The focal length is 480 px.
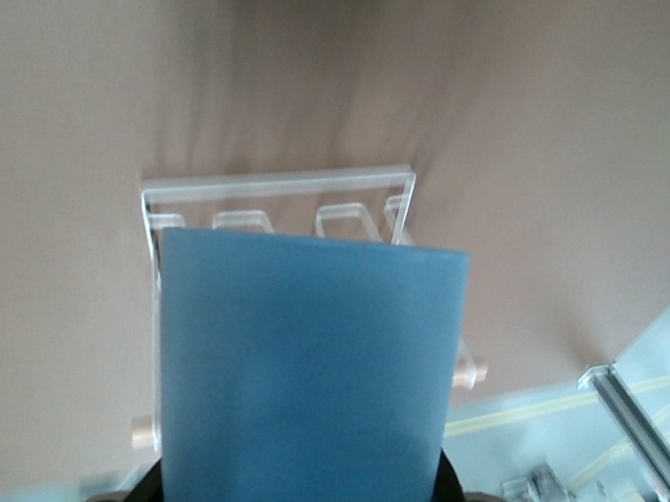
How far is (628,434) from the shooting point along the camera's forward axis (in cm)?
83.7

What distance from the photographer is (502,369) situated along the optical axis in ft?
2.575

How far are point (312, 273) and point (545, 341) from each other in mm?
752

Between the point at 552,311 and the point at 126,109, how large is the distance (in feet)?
2.000

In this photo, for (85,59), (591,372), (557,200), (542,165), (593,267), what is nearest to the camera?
(85,59)

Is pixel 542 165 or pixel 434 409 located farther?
pixel 542 165

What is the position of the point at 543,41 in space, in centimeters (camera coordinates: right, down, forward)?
(16.1, -16.2, 37.7)

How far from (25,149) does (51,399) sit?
0.315 meters

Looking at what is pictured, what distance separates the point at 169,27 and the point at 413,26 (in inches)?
6.38

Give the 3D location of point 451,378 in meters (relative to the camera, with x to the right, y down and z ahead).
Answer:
(0.027, 0.029, 0.109)

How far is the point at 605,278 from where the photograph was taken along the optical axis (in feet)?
2.180

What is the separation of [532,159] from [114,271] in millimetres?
398

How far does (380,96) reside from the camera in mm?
372

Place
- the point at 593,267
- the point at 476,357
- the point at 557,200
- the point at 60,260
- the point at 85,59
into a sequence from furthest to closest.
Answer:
the point at 476,357
the point at 593,267
the point at 557,200
the point at 60,260
the point at 85,59

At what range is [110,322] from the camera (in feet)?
1.509

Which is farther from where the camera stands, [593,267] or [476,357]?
[476,357]

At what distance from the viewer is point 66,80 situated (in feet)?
0.997

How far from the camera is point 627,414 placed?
0.846 meters

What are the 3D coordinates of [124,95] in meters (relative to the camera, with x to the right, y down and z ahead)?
(-0.138, -0.102, 0.320)

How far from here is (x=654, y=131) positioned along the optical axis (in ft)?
1.578

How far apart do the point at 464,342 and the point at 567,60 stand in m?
0.405

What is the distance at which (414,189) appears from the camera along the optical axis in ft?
1.471

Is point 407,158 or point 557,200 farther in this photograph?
point 557,200
